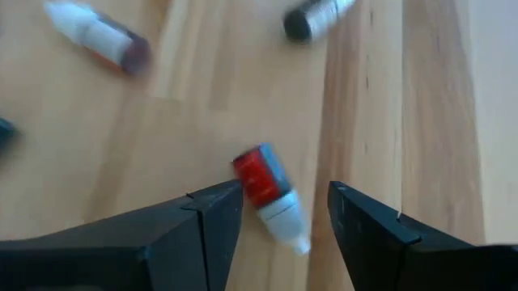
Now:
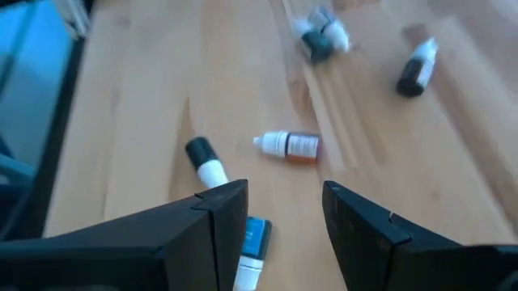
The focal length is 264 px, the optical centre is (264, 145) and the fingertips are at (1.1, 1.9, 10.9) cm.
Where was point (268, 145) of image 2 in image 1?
[62, 19]
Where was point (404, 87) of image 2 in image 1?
[290, 22]
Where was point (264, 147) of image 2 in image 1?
[55, 20]
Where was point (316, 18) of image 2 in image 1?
out of view
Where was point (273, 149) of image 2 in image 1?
[67, 29]
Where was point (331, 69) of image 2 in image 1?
out of view
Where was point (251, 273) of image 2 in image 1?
out of view
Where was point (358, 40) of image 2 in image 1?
out of view
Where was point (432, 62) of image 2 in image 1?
[339, 8]
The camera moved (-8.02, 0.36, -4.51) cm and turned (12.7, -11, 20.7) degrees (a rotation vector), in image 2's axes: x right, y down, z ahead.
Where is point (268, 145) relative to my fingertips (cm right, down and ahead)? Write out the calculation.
In image 1: (62, 19)
Lens distortion: small
With the camera's turn undone = (62, 19) rotated by (-12.7, 11, -20.7) degrees = (123, 151)
Parallax in x = 123 - 268 = -145 px
Pixels from centre = 123 - 264 = -141 px
Depth = (focal length * move right - pixels from centre * move ahead) / parallax = (264 * (-8.02) - (-141) * (-4.51)) / (-145) = (-2117.28 - 635.91) / (-145) = -2753.19 / (-145) = 19.0 cm
Right of the camera = (x - centre x) * depth / focal length = (268 - 264) * 19.0 / 264 = 0.3 cm
Down from the camera = (y - centre y) * depth / focal length = (145 - 145) * 19.0 / 264 = 0.0 cm
From the fingertips = (right, down, depth) - fingertips = (0.3, 0.0, 19.0) - (1.1, 1.9, 10.9) = (-0.8, -1.9, 8.1) cm
Would the fingertips close on that exact spot? no
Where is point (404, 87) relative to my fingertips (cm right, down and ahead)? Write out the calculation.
In image 1: (290, 22)
Lens distortion: small
With the camera's turn undone = (290, 22) rotated by (-12.7, 11, -20.7) degrees = (304, 75)
Parallax in x = 304 - 404 = -100 px
Pixels from centre = 304 - 264 = 40 px
Depth = (focal length * move right - pixels from centre * move ahead) / parallax = (264 * (-8.02) - 40 * (-4.51)) / (-100) = (-2117.28 - (-180.4)) / (-100) = -1936.88 / (-100) = 19.4 cm
Right of the camera = (x - centre x) * depth / focal length = (404 - 264) * 19.4 / 264 = 10.3 cm
Down from the camera = (y - centre y) * depth / focal length = (87 - 145) * 19.4 / 264 = -4.3 cm
From the fingertips = (right, down, depth) - fingertips = (10.3, -4.3, 19.4) - (1.1, 1.9, 10.9) = (9.2, -6.2, 8.5) cm
Would the fingertips close on that exact spot? no
